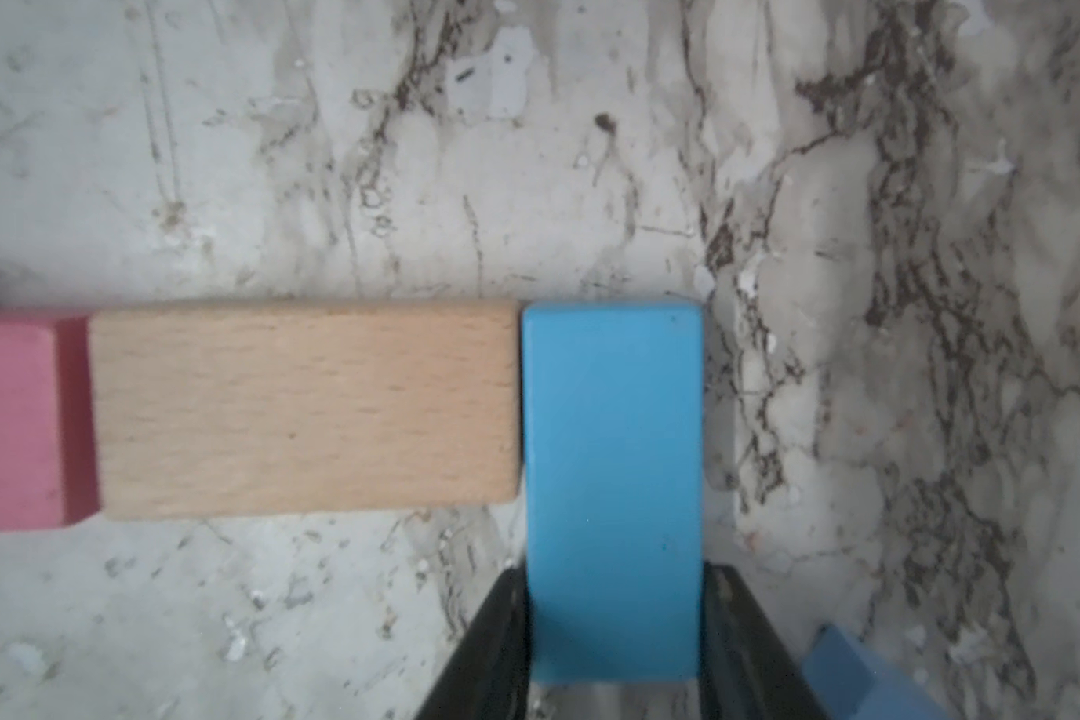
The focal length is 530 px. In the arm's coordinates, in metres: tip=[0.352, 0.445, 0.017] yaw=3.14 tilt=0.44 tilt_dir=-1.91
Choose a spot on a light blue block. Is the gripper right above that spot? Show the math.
Light blue block: pixel (614, 478)
Where the gripper would land: (607, 603)
Gap right in the image: about 0.000 m
Gap up in the image: about 0.025 m
Image right, in the arm's axes = (cos(yaw), sin(yaw)) = (cos(3.14), sin(3.14)) = (-1.000, 0.002)
Image up, in the arm's axes = (-sin(yaw), cos(yaw)) = (-0.002, -1.000)
Move = gap right * image right + gap up * image up = 0.000 * (-1.000, 0.002) + 0.025 * (-0.002, -1.000) = (0.000, -0.025) m
Target = tip + move = (0.352, 0.445) + (0.000, -0.025) = (0.352, 0.420) m
Distance to move = sqrt(0.000^2 + (-0.025)^2) = 0.025 m
Lined up (within 0.02 m)? 0.025 >= 0.02, so no
